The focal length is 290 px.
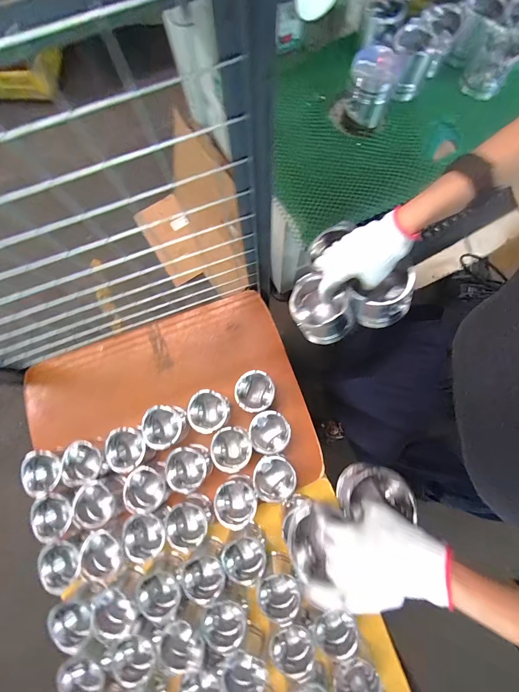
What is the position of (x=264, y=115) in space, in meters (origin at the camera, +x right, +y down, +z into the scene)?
(0.005, -0.249, 0.319)

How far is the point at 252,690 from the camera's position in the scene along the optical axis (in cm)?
57.9

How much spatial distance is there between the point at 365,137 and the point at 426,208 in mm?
418

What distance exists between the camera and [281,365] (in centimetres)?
76.7

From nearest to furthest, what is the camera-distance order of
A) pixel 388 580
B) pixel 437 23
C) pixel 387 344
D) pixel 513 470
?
pixel 513 470
pixel 388 580
pixel 387 344
pixel 437 23

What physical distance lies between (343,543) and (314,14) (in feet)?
3.78

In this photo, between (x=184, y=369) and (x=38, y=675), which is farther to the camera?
(x=38, y=675)

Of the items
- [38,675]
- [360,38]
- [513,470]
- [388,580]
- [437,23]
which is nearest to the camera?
[513,470]

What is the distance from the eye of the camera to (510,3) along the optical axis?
0.61 meters

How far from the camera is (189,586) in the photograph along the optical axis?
0.61 m

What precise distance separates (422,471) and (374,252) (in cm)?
34.3

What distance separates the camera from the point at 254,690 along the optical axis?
0.58 metres

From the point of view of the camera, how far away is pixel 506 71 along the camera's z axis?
0.62 m

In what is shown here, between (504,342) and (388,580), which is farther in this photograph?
(388,580)

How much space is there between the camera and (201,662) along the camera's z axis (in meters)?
0.59

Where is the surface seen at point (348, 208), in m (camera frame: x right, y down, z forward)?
(0.189, -0.289, 0.620)

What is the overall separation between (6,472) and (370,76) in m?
1.95

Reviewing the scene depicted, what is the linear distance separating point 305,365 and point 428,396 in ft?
2.37

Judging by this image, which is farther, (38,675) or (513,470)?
(38,675)

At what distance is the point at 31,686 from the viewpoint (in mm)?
1048

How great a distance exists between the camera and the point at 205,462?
2.159ft

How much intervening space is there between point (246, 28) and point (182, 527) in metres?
0.79

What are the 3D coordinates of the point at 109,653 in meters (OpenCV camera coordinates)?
(-0.309, 0.632, 0.605)
